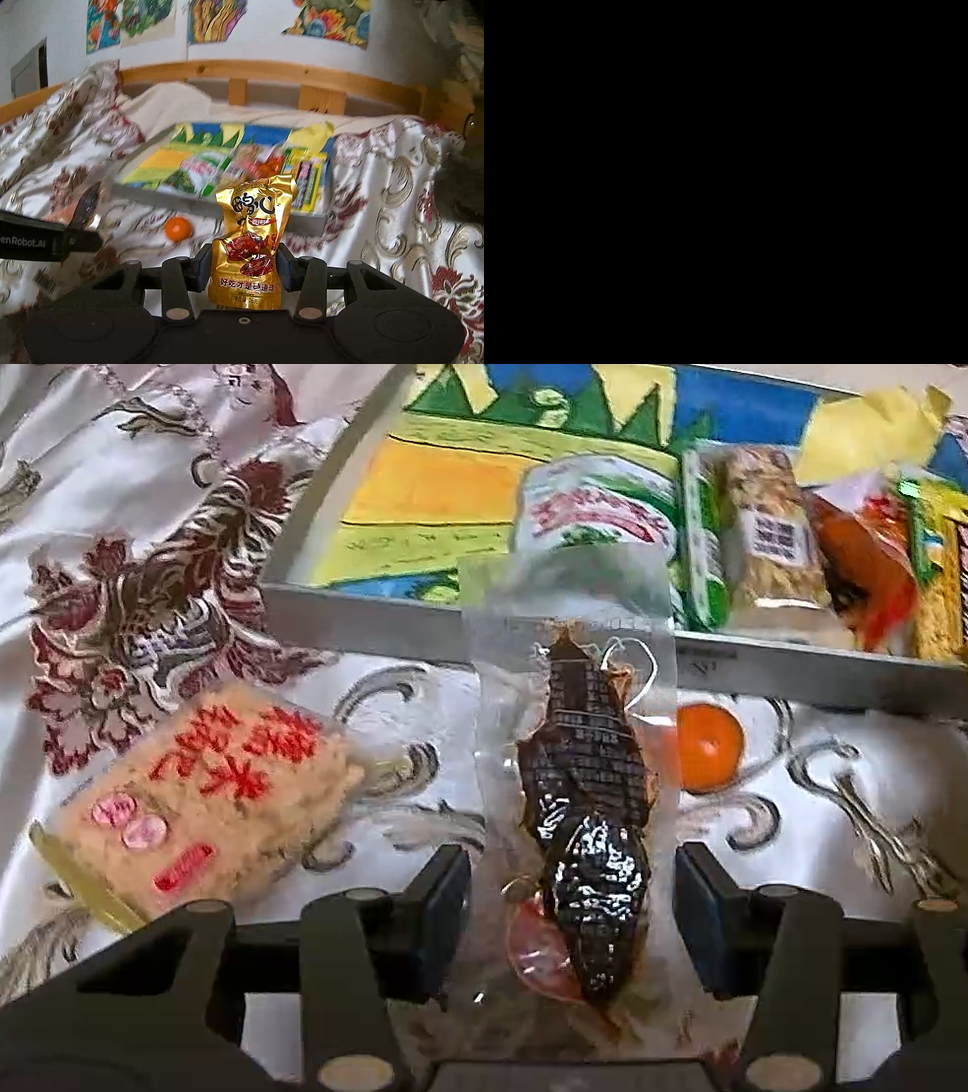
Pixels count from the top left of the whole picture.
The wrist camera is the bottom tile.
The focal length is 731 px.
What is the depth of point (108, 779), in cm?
20.9
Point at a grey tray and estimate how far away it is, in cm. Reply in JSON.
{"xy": [331, 515], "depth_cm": 34.7}
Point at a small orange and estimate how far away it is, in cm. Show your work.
Pixel: (709, 745)
Endpoints: (706, 702), (714, 791)
Size in pixels = sqrt((714 - 706)**2 + (791 - 702)**2) = 89 px
Physical size ~ 3.3 cm
Depth = focal length * physical size / size in pixels = 731 * 3.3 / 89 = 27.1 cm
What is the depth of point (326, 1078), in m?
0.058
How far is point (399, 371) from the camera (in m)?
0.424
